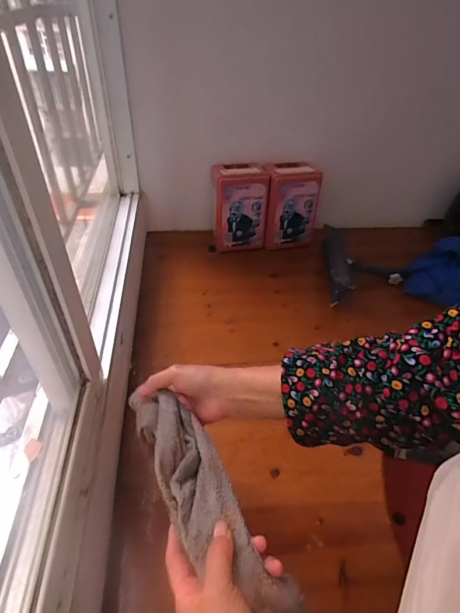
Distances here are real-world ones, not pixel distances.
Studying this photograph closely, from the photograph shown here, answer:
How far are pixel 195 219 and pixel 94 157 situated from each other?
1.387ft

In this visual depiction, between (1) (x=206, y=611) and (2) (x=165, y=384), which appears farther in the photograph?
(2) (x=165, y=384)

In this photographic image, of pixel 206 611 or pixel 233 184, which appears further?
pixel 233 184

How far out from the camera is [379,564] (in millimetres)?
495

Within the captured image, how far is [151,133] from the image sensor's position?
90.9cm

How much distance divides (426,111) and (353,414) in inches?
33.53

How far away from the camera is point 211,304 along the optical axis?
0.87 m

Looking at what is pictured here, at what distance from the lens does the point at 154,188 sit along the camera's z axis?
3.492 feet

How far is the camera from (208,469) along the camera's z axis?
362mm

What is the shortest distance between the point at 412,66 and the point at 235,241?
0.55 meters

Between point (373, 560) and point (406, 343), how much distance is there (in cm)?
35.0

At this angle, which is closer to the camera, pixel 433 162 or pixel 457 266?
pixel 457 266

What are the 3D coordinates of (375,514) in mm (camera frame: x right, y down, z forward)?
(212, 304, 539)

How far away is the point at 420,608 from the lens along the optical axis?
19.3 cm

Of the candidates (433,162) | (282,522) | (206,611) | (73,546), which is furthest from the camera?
(433,162)

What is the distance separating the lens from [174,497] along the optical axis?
1.119 ft

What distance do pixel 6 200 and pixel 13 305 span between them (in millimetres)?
114

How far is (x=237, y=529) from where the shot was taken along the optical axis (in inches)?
12.32

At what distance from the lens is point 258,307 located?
2.847ft

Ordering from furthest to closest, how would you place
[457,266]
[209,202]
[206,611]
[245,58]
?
[209,202] > [457,266] > [245,58] > [206,611]

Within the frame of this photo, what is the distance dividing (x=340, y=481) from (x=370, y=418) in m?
0.26

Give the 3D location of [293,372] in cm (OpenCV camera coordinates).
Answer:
(6.6, 6.9, 38.6)

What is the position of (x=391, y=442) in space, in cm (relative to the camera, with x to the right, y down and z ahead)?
(16.2, 13.6, 36.9)
